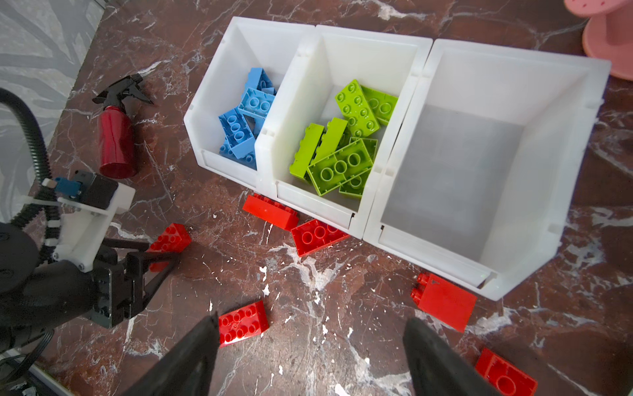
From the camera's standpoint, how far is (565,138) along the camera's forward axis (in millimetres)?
162

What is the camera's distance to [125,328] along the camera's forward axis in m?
0.330

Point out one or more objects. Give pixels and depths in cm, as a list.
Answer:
- containers (424,51): 20.1 cm

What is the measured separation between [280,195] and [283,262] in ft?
0.264

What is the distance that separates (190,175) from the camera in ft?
1.163

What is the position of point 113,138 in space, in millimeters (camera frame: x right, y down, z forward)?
(-319, -94, 367)

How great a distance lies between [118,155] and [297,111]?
0.314m

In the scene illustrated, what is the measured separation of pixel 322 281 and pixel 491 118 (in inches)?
9.93

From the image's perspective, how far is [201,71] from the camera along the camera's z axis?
39.6 centimetres

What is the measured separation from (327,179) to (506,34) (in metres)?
0.266

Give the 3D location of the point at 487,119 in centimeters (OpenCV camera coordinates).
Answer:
(19.6, -8.1, 24.3)

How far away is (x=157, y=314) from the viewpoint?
1.044 ft

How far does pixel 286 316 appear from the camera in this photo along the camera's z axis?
0.869 feet

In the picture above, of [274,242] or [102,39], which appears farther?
[102,39]

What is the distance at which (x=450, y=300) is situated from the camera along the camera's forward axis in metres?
0.196

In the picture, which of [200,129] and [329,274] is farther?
[200,129]

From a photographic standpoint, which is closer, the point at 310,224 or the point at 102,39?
the point at 310,224

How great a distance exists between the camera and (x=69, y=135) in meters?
0.476
